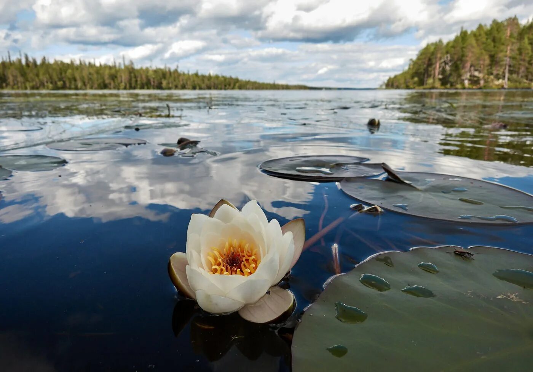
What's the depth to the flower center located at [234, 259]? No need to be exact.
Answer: about 26 cm
